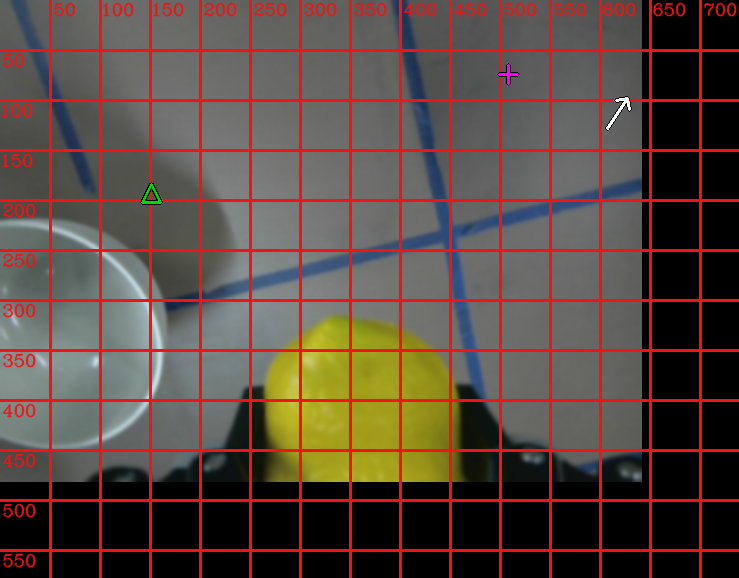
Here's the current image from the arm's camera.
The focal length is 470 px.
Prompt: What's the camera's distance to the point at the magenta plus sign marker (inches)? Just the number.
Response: 12.6

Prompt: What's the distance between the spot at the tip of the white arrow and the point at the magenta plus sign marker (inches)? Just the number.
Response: 3.4

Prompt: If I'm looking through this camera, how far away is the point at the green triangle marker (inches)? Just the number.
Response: 13.3

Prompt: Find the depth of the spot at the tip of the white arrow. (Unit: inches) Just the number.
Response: 12.7

